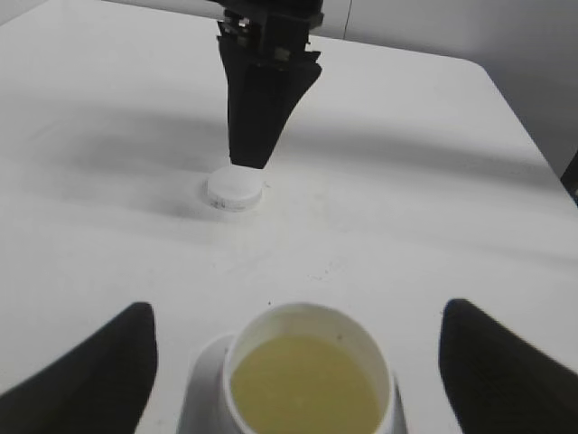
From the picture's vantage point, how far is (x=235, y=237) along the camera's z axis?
0.925 feet

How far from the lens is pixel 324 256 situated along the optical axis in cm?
28.0

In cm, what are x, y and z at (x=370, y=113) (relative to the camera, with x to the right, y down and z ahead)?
(8.1, -8.8, 43.9)

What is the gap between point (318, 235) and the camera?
11.60 inches

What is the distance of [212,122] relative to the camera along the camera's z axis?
38.8cm

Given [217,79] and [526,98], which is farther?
[526,98]

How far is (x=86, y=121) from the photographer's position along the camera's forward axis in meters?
0.366

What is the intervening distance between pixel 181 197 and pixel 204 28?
1.059 ft

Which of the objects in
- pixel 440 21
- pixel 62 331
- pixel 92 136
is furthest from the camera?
pixel 440 21

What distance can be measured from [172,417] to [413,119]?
348 millimetres

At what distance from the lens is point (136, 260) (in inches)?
10.12

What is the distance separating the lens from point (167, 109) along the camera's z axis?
1.297 feet

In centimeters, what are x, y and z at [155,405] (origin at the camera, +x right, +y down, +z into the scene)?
(-5.9, 9.0, 19.9)

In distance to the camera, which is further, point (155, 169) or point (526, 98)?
point (526, 98)

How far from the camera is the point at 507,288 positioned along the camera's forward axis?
0.925 feet

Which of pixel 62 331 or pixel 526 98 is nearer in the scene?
pixel 62 331

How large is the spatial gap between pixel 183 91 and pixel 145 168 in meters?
0.126

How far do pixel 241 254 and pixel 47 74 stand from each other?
28.8 cm

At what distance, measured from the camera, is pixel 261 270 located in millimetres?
263

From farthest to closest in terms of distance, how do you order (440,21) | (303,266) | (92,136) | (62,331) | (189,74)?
(440,21) → (189,74) → (92,136) → (303,266) → (62,331)

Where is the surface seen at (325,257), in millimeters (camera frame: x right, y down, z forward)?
(23, 35, 280)

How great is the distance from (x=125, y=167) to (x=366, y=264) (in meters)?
0.184

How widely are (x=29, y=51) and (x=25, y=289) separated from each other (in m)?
0.317
